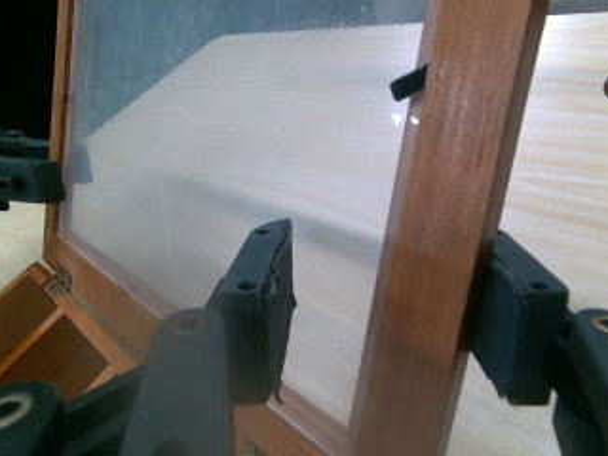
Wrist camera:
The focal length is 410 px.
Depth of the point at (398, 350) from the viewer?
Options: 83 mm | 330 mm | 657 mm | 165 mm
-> 83 mm
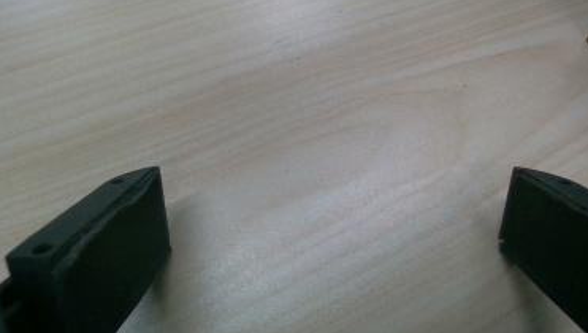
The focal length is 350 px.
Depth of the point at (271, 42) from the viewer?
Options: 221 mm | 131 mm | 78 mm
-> 131 mm
